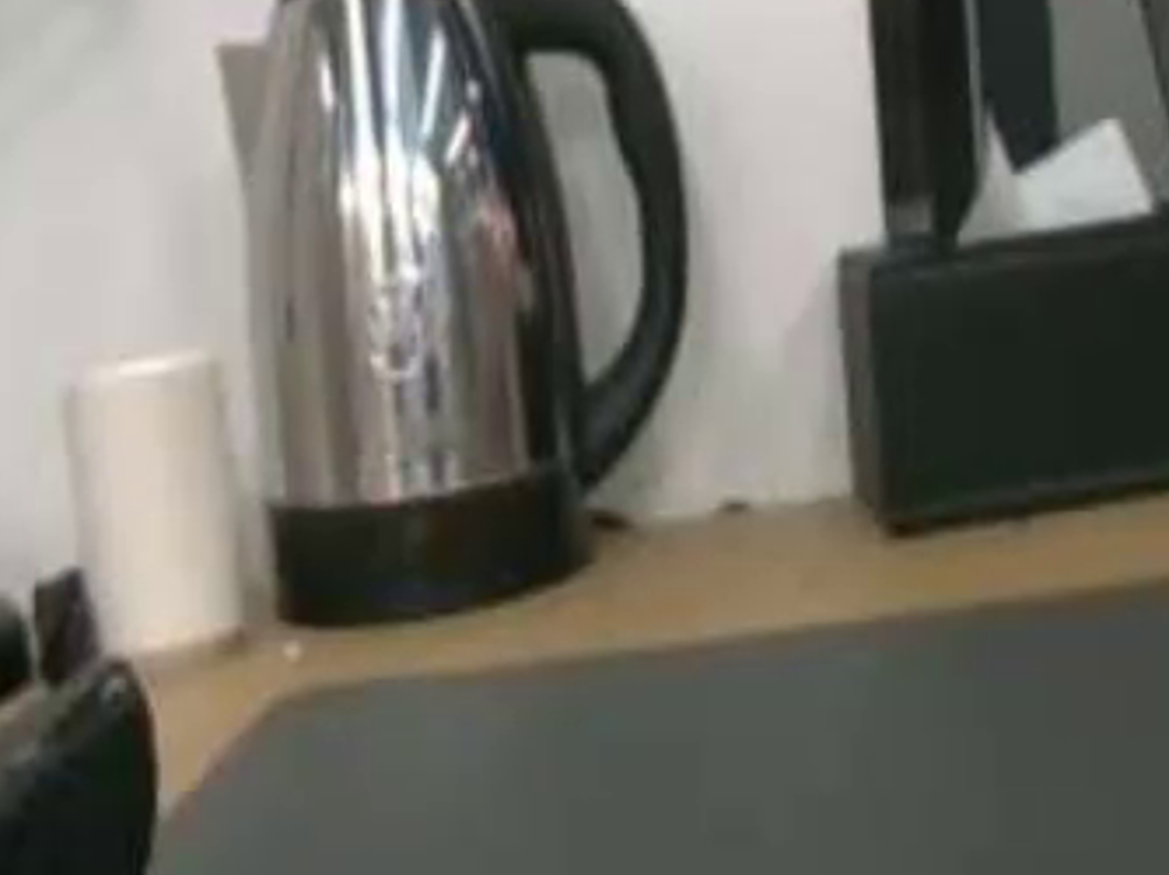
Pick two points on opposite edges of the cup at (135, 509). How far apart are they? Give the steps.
True size ≈ 6.3 cm
Endpoints: (79, 516), (236, 498)
Size in pixels = √((236 - 79)² + (516 - 498)²) = 158 px
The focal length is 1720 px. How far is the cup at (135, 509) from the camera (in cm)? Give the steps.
Distance = focal length × true size / size in pixels = 1720 × 6.3 / 158 = 68.6 cm
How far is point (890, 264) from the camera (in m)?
0.746
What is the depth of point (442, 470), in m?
0.732
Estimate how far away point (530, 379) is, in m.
0.757
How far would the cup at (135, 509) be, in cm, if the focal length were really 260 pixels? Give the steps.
Distance = focal length × true size / size in pixels = 260 × 6.3 / 158 = 10.4 cm
